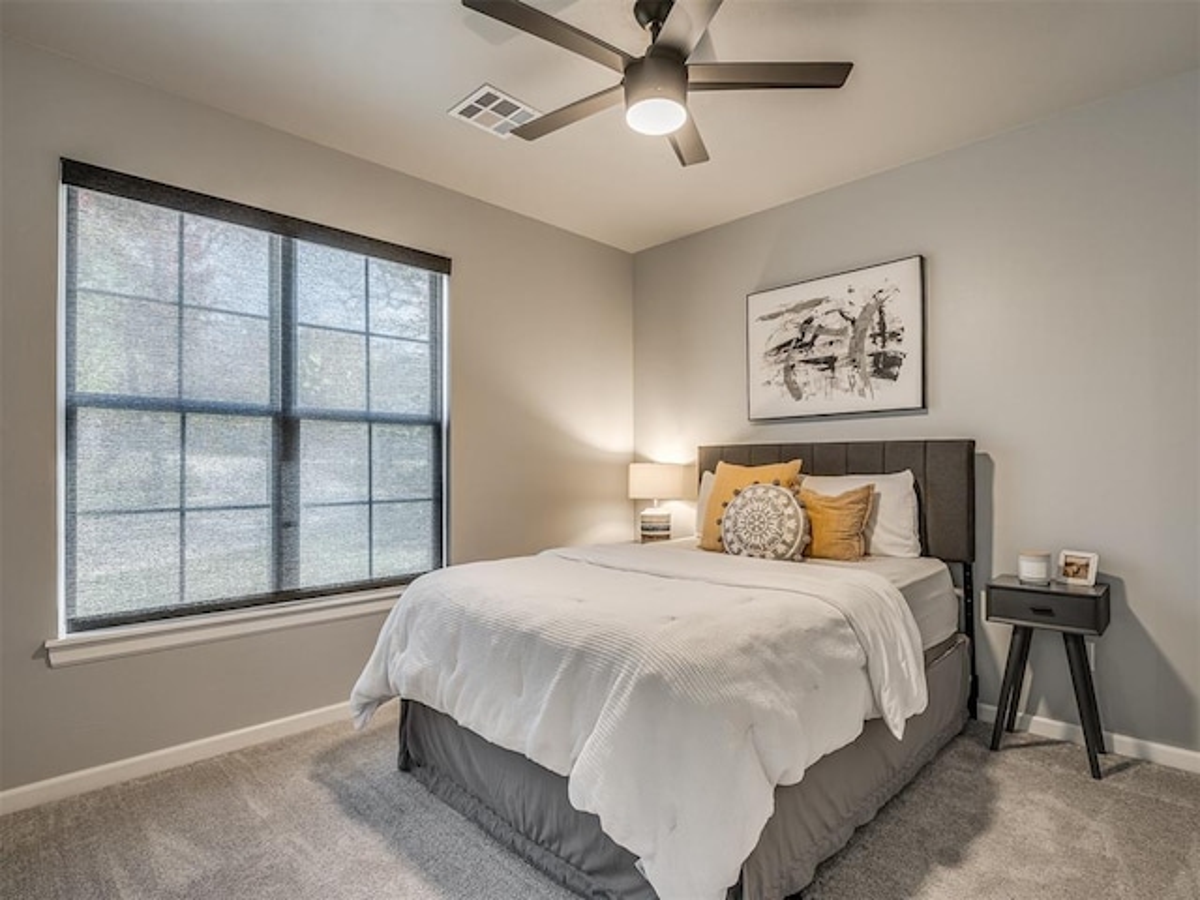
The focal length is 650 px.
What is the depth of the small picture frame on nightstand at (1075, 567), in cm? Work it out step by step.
Endpoints: (1057, 567), (1098, 567)
True size: about 17.0 cm
Size in the image = 1098 - 1057 = 41 px
Distance from the camera = focal length * true size / size in the image = 650 * 17.0 / 41 = 269.5 cm
